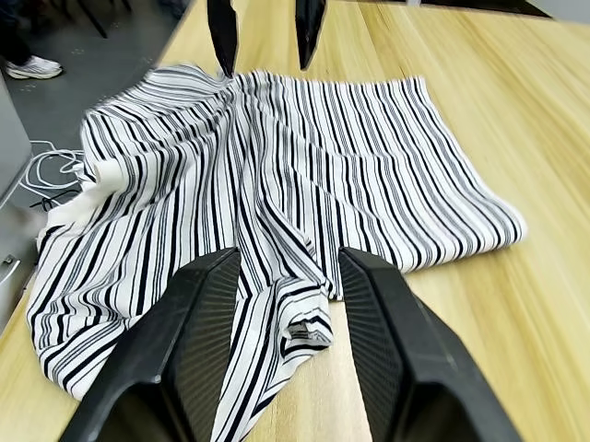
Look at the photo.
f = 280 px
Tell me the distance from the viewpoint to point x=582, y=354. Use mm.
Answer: 185 millimetres
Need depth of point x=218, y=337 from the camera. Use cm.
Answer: 8 centimetres
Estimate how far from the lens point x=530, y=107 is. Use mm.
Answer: 368 millimetres
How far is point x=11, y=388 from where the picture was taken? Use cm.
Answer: 16 centimetres
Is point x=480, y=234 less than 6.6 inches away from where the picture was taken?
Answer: no
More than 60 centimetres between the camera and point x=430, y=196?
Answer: no
